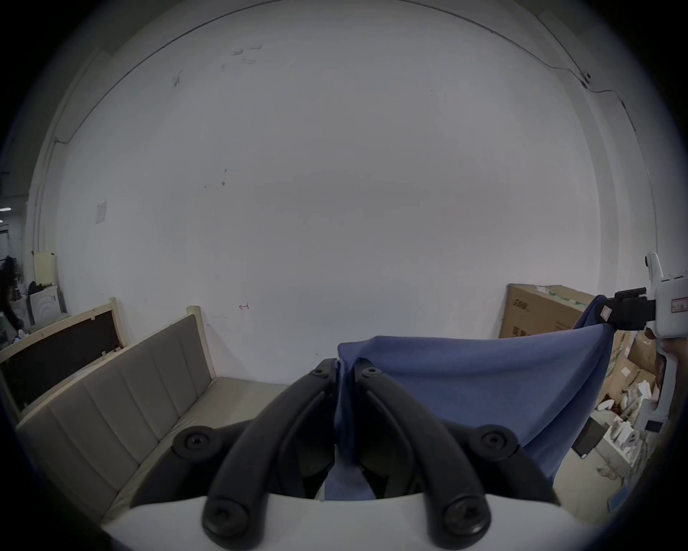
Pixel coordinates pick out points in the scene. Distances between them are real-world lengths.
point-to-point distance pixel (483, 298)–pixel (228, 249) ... 115.5 cm.
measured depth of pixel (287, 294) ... 79.7 cm.
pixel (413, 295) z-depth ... 79.8 cm.
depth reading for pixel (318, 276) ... 78.5 cm.
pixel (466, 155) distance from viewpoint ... 69.6 cm.
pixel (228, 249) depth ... 76.5 cm.
